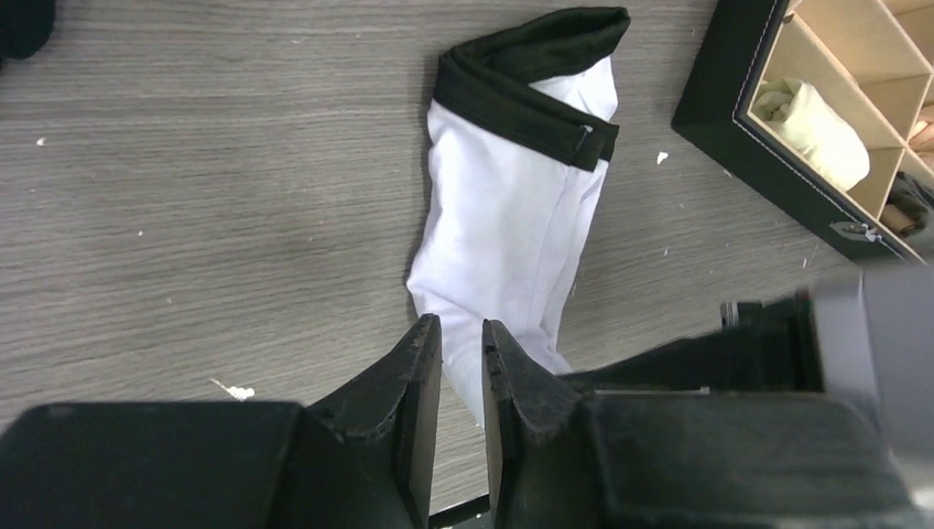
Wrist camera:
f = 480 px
Would the black waistband seen at <550, 49> remain out ahead of the end effector after it moves 9.1 cm forward?

Yep.

How far ahead of your fingertips is the white cloth seen at <792, 109>, counting only the way the gripper faces?

17.0 cm.

Does the white cloth seen at <792, 109> appear on the left or right relative to the tool tip?

Right.

To get my fingers lined up with the black waistband seen at <550, 49>, which way and how far do I move sideways?

Right 4.5 cm.

